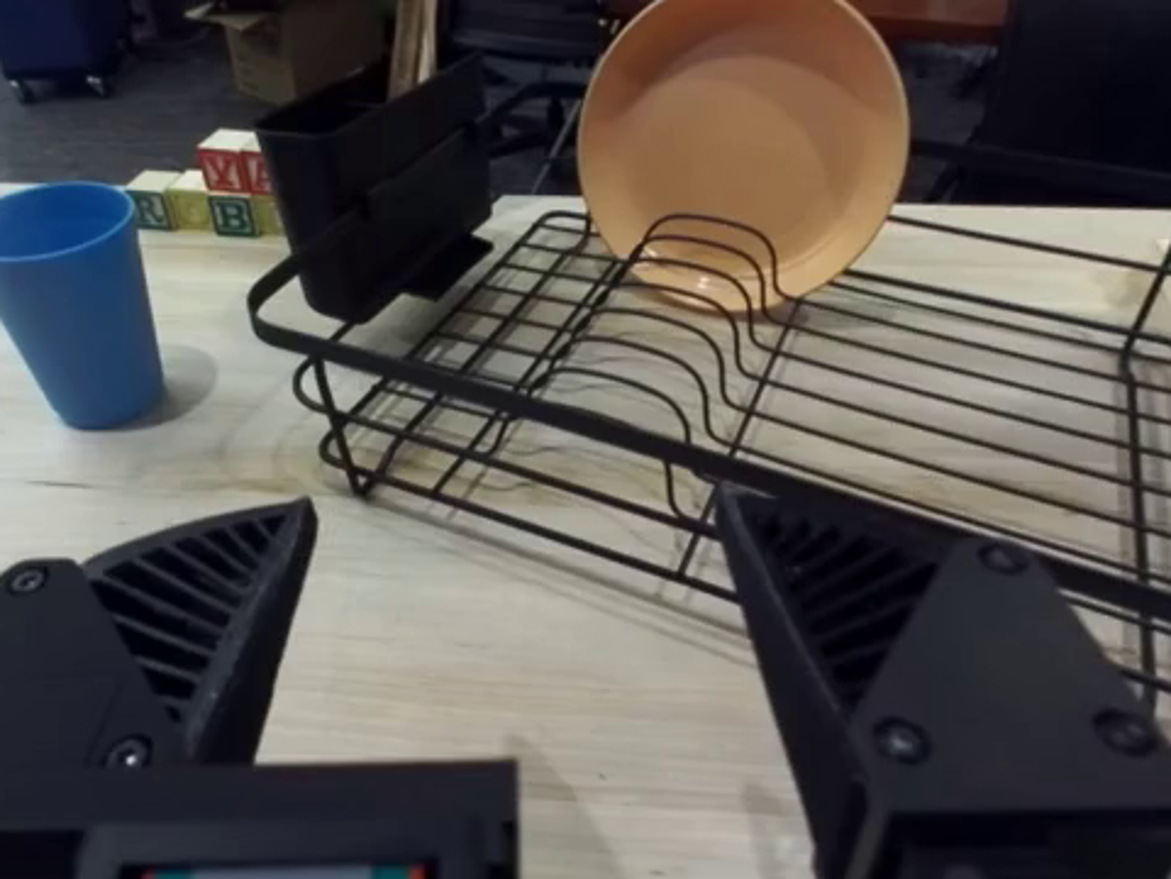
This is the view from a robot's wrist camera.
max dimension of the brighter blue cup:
0.121 m
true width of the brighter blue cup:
0.067 m
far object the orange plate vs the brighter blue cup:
the orange plate
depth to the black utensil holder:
0.421 m
